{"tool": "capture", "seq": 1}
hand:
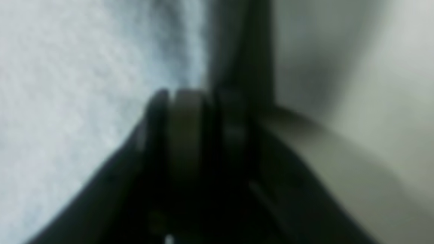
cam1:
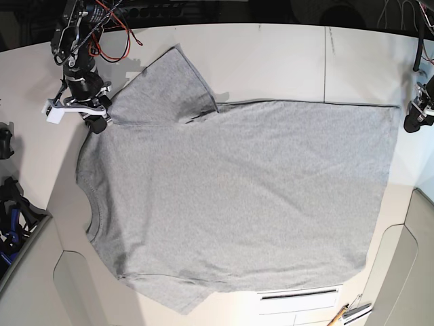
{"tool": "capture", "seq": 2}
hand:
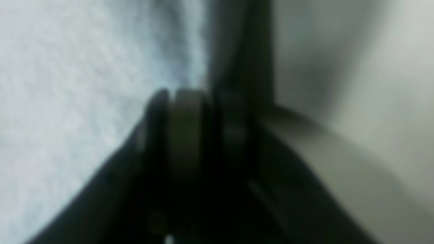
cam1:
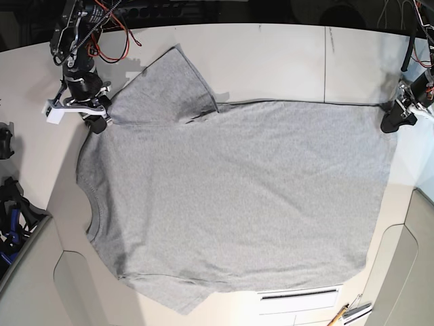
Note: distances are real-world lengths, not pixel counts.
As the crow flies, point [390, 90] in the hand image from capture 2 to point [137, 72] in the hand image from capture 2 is 83 millimetres.
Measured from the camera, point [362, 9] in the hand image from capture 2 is 107 millimetres away.
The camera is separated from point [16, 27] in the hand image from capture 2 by 199 millimetres.
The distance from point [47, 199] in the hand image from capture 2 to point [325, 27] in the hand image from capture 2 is 130 millimetres.
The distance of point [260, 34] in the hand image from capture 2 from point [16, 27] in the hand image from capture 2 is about 135 millimetres.
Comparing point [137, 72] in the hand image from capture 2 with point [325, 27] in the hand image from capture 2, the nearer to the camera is point [325, 27] in the hand image from capture 2.
